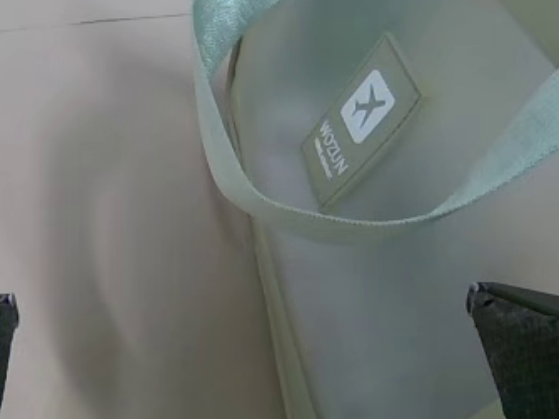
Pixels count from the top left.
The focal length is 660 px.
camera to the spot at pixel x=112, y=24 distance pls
35.0 cm

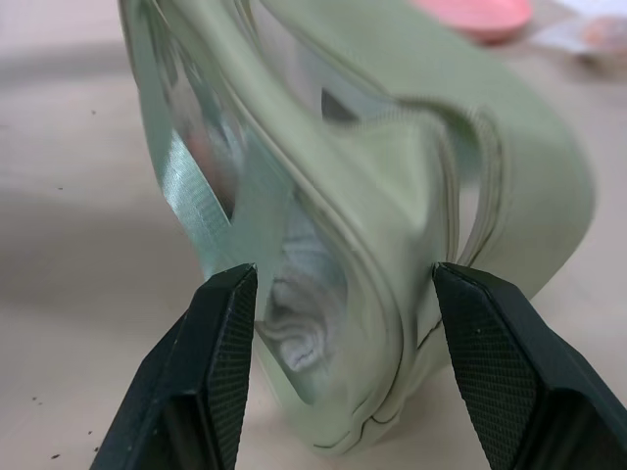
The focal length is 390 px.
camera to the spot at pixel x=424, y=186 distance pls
9.4 cm

